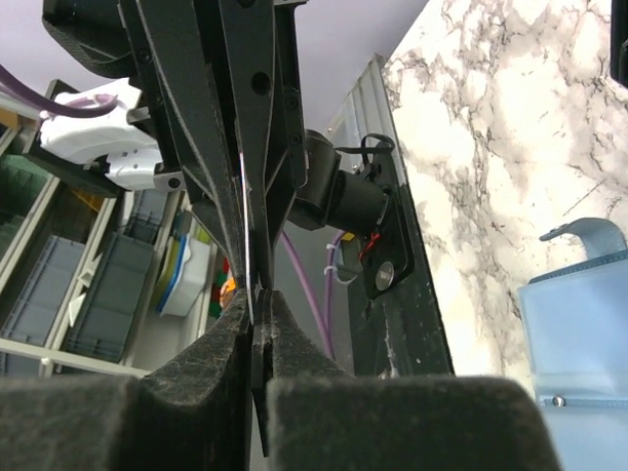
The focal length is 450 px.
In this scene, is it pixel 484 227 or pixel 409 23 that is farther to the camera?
pixel 409 23

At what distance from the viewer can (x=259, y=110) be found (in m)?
0.141

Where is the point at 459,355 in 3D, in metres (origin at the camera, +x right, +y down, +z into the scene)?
(0.109, 0.091, 0.343)

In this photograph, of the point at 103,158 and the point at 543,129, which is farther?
the point at 103,158

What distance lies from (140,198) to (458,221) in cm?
236.8

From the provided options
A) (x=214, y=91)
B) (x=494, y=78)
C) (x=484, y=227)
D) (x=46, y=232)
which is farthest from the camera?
(x=46, y=232)

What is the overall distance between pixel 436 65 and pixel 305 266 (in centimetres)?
32.2

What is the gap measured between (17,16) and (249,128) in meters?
0.668

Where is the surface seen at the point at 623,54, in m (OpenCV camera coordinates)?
(0.160, -0.094, 0.243)

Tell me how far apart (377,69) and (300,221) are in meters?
0.317

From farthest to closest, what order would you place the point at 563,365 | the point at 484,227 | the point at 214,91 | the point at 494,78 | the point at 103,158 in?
the point at 103,158 → the point at 494,78 → the point at 484,227 → the point at 563,365 → the point at 214,91

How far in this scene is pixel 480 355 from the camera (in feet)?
1.066

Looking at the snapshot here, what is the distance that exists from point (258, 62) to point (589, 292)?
0.715 feet

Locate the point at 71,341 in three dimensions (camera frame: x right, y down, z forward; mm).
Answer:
(-1023, 445, 1786)

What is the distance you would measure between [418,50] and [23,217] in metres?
2.292

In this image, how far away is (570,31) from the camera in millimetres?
345

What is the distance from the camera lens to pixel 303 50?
2.183 ft

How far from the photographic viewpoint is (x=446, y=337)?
36.2cm

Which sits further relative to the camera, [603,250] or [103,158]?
[103,158]

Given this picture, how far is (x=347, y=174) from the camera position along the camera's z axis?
477mm

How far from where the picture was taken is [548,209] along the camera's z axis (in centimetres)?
31.3

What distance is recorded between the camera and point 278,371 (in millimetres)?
79

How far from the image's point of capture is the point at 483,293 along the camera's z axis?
34.0cm
